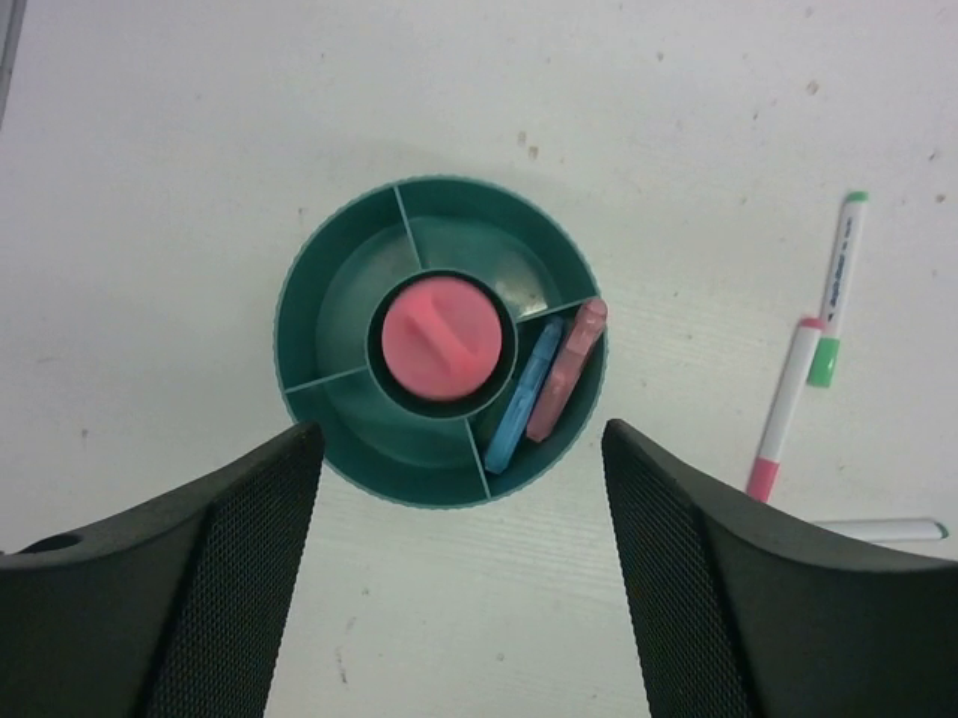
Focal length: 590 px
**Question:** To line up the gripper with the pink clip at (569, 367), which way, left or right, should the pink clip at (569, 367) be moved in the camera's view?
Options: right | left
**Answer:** left

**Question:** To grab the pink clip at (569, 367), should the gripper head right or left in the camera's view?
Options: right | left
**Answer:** right

